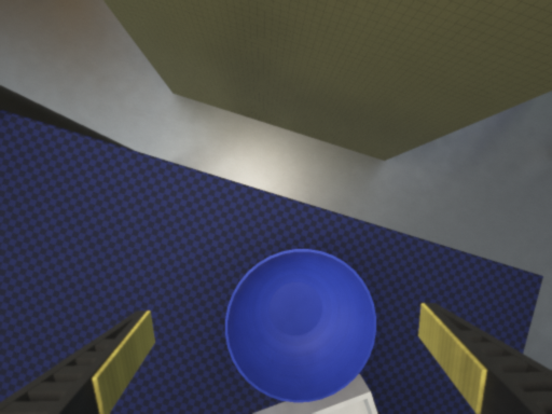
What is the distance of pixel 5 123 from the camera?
1.262ft

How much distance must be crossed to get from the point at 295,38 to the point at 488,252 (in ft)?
4.219

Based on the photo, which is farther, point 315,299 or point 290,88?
point 290,88

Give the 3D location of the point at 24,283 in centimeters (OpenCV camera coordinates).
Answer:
(-36.0, 10.9, 38.2)

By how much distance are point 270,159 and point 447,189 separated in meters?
0.832

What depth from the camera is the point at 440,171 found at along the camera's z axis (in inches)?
48.58

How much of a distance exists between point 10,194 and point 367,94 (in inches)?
30.25

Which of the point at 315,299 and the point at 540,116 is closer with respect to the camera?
the point at 315,299

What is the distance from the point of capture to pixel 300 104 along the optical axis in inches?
35.52

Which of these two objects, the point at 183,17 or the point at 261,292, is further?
the point at 183,17

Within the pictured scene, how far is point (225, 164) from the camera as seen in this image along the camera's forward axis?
3.880 ft

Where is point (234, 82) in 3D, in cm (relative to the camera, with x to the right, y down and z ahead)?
(-13.8, -41.5, 89.0)

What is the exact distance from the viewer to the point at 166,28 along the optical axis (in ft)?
2.292

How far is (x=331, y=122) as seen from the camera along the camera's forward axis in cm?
97.4

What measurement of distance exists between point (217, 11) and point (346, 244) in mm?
560

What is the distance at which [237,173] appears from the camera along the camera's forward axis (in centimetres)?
118.5

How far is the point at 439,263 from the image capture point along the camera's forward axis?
41.5 cm
